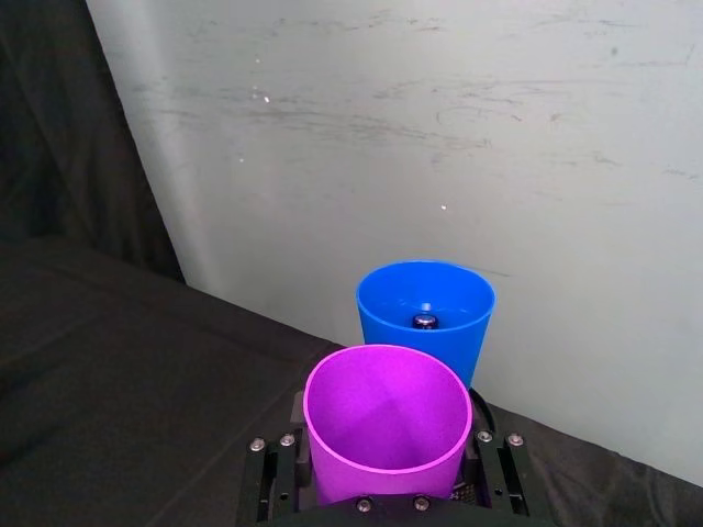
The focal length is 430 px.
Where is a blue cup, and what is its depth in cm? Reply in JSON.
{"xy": [399, 291], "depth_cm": 22.6}
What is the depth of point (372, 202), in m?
0.691
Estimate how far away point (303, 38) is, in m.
0.625
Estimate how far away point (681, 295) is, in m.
0.510
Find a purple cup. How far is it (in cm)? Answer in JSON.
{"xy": [387, 411], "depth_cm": 14.5}
